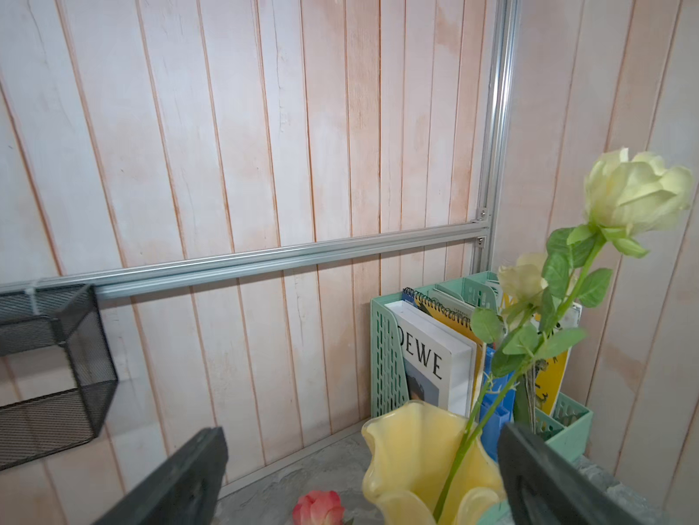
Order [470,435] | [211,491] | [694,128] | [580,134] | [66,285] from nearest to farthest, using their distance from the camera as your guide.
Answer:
[211,491] < [470,435] < [66,285] < [694,128] < [580,134]

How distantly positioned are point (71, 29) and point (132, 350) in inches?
14.81

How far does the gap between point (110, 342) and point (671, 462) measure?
0.871 m

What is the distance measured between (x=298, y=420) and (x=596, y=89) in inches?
30.40

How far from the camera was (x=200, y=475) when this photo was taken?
0.082 metres

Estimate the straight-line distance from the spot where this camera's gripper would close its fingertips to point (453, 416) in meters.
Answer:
0.290

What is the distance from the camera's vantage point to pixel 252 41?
0.429 meters

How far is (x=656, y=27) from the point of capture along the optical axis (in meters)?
0.413

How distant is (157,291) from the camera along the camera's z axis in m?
0.438

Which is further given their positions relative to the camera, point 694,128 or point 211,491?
point 694,128

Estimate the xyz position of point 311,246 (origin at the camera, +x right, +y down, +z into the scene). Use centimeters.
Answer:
(-6.4, -2.6, 51.3)

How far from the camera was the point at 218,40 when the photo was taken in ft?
1.351

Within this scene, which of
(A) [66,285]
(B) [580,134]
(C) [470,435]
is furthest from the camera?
(B) [580,134]

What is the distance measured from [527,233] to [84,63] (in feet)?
2.450

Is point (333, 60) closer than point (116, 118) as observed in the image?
No

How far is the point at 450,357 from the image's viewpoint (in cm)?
37.1

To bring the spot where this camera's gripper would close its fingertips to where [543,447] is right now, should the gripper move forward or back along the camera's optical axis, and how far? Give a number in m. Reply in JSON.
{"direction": "back", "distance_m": 0.018}

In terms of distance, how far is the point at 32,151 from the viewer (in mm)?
356

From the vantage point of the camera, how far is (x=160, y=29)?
1.261ft

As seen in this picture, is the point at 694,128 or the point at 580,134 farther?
the point at 580,134

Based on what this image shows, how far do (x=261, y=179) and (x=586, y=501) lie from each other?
1.586 ft

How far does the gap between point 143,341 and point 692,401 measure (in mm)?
824

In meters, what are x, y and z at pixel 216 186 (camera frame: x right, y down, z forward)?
(-0.195, -0.105, 0.446)

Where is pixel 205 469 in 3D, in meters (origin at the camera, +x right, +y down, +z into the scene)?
(-0.041, 0.055, 0.084)

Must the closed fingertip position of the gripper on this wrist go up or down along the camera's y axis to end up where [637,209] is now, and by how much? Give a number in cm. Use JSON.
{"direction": "up", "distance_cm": 8.9}

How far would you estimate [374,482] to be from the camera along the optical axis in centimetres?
27.4

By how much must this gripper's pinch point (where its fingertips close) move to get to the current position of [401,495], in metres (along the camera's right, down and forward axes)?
(0.043, 0.142, 0.162)
